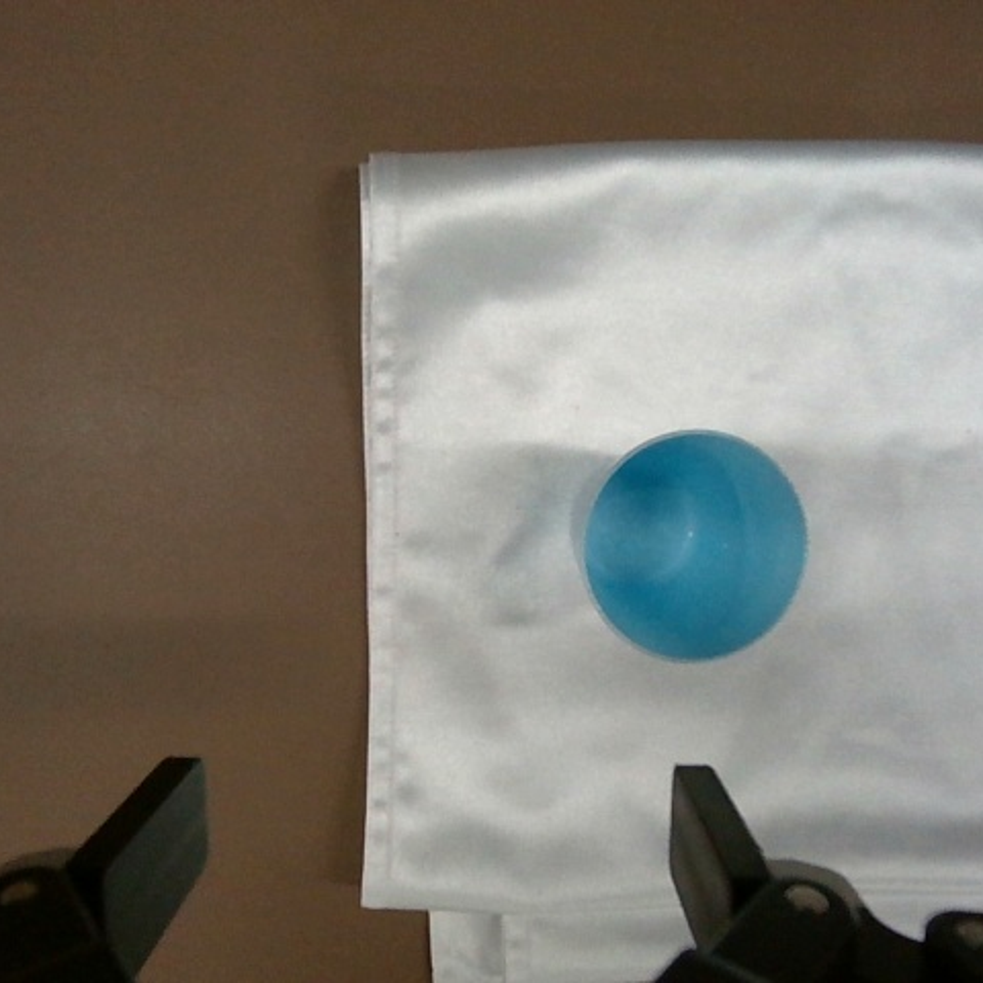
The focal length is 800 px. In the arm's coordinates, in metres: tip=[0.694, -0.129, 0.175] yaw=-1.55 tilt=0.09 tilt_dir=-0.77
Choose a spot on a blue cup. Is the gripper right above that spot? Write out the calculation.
Blue cup: pixel (695, 533)
Spot straight below the gripper: (439, 637)
Gap right in the image ~ 0.109 m
Gap up in the image ~ 0.042 m
Image right, in the arm's axes = (cos(yaw), sin(yaw)) = (cos(-1.55), sin(-1.55)) = (0.021, -1.000)
Image up, in the arm's axes = (-sin(yaw), cos(yaw)) = (1.000, 0.021)
Move = gap right * image right + gap up * image up = 0.109 * (0.021, -1.000) + 0.042 * (1.000, 0.021) = (0.044, -0.108) m
Target = tip + move = (0.694, -0.129) + (0.044, -0.108) = (0.738, -0.237) m
Distance to move = sqrt(0.044**2 + (-0.108)**2) = 0.117 m
Lined up (within 0.02 m)? 0.117 >= 0.02, so no
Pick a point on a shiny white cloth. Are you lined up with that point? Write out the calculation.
Shiny white cloth: pixel (908, 318)
Spot straight below the gripper: (439, 637)
Gap right in the image ~ 0.206 m
Gap up in the image ~ 0.134 m
Image right, in the arm's axes = (cos(yaw), sin(yaw)) = (cos(-1.55), sin(-1.55)) = (0.021, -1.000)
Image up, in the arm's axes = (-sin(yaw), cos(yaw)) = (1.000, 0.021)
Move = gap right * image right + gap up * image up = 0.206 * (0.021, -1.000) + 0.134 * (1.000, 0.021) = (0.138, -0.203) m
Target = tip + move = (0.694, -0.129) + (0.138, -0.203) = (0.832, -0.332) m
Distance to move = sqrt(0.138**2 + (-0.203)**2) = 0.245 m
Lined up (within 0.02 m)? 0.245 >= 0.02, so no
